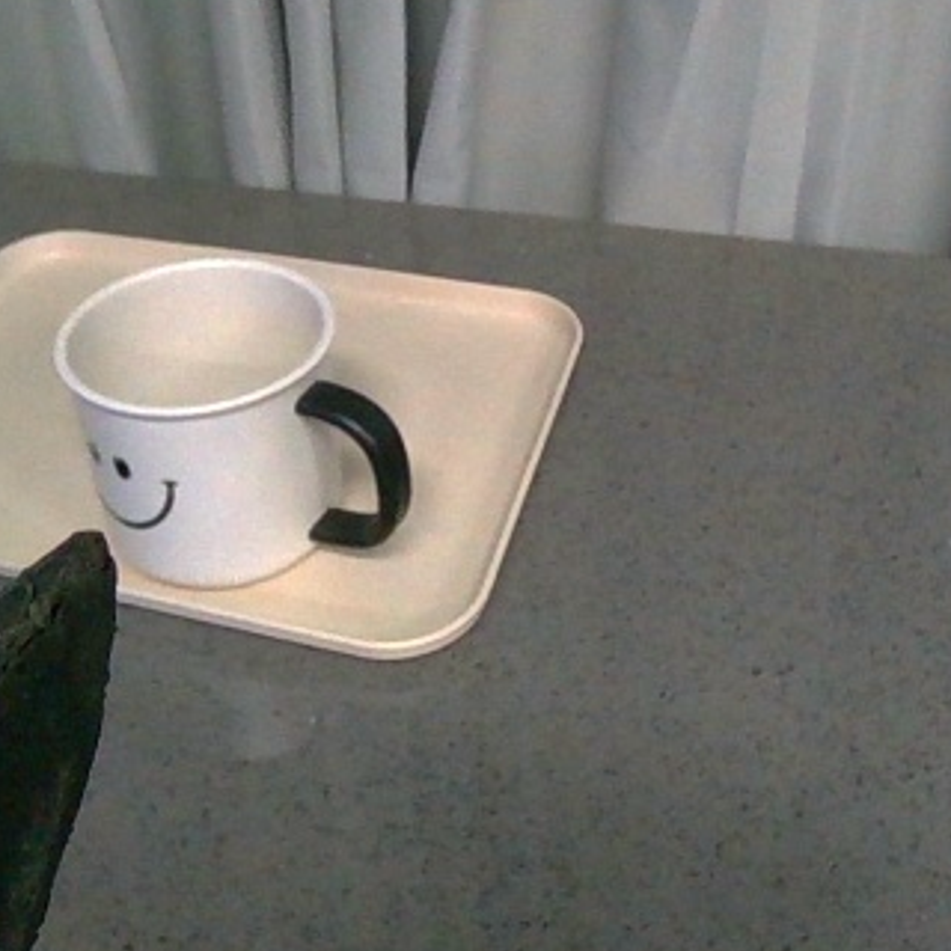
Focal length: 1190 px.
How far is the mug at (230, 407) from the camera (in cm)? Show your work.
Physical size ≈ 12.1 cm
Endpoints: (185, 264), (281, 570)
Size in the image = √((281 − 185)² + (570 − 264)²) = 321 px
Distance from the camera = focal length × physical size / size in the image = 1190 × 12.1 / 321 = 44.9 cm
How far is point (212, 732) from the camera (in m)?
0.374
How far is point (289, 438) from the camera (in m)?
0.407
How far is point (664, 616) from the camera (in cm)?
41.4
